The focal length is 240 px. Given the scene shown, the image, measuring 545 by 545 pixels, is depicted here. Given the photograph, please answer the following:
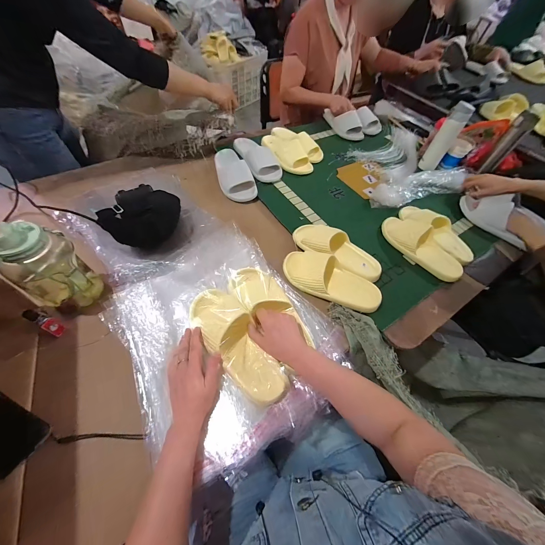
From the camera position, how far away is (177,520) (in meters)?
0.331

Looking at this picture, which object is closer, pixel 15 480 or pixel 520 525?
pixel 520 525

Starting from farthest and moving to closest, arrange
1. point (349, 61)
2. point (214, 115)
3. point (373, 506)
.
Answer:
point (349, 61) → point (214, 115) → point (373, 506)

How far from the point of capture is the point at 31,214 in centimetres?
67.4

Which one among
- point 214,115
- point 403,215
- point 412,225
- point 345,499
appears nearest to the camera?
point 345,499

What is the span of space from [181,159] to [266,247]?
0.495m

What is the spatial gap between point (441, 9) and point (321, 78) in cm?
99.7

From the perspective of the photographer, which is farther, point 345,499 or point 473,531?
point 345,499

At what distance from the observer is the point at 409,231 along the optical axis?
0.687 metres

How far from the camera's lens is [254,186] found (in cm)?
77.6

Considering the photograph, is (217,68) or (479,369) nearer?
(479,369)

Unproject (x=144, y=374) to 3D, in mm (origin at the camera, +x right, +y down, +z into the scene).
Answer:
(-239, 191, 444)

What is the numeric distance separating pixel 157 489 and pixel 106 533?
142 millimetres

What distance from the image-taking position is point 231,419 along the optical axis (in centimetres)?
54.5

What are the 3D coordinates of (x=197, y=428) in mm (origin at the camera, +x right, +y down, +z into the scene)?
(-125, 259, 394)

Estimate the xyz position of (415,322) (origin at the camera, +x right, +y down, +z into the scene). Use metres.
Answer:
(0.343, 0.121, 0.567)

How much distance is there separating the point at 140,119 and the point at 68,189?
333 millimetres

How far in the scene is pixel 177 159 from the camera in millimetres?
865

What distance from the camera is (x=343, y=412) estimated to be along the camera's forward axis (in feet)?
1.324

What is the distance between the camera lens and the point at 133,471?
0.436 meters

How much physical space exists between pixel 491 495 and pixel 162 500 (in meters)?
0.398

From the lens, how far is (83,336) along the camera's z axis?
1.591 ft

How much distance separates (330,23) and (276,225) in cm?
95.4
